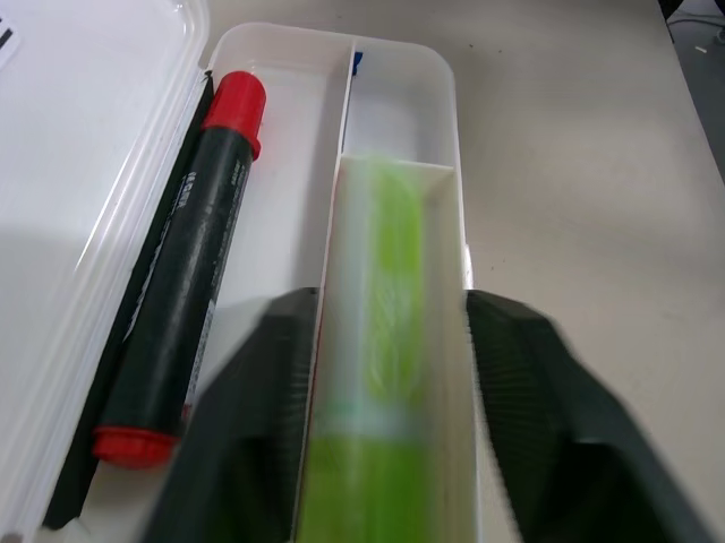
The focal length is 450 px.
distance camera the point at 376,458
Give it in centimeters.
9.3 cm
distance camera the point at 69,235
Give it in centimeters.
10.1 cm
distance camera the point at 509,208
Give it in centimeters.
15.1 cm
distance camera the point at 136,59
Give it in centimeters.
12.5 cm
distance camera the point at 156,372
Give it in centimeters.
9.4 cm
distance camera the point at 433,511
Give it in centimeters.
9.4 cm
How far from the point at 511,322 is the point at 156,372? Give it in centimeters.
7.3 cm
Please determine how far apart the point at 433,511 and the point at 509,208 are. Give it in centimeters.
9.9 cm
